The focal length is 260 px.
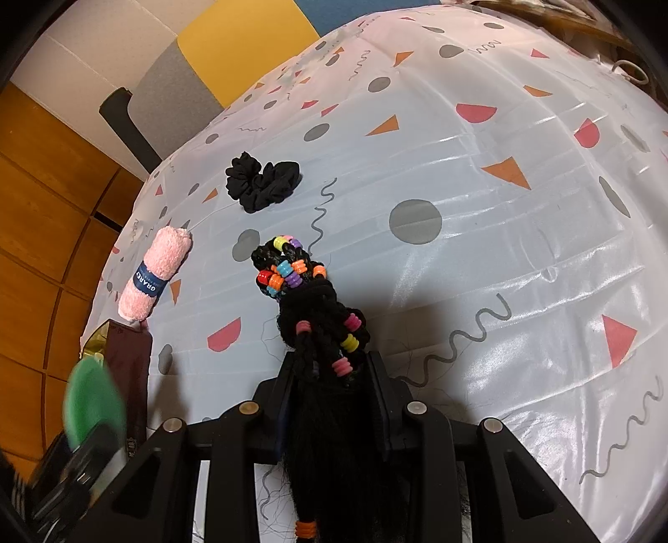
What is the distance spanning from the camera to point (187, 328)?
0.204 meters

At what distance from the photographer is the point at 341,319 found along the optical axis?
11.3cm

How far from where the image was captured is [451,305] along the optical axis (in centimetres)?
11.6

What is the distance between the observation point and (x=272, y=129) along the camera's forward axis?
0.338 metres

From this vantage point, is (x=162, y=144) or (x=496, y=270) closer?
(x=496, y=270)

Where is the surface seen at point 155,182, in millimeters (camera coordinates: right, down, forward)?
(-426, -262, 470)

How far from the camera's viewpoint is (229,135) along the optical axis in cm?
40.1

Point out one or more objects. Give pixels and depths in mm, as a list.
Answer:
- beaded braid [317,326]: 110 mm
- desk [480,259]: 116 mm

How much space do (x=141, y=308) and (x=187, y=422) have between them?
5.99 inches

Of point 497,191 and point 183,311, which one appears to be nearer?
point 497,191

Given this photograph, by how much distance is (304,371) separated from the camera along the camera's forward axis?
0.096m

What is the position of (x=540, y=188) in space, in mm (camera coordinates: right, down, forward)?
(124, -61, 106)

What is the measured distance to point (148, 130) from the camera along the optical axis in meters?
0.648

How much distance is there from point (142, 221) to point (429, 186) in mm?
608

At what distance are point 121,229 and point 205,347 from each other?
1338mm

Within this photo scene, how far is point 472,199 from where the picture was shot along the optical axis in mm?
129

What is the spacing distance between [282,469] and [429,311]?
0.119m

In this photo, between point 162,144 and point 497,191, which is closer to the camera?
point 497,191
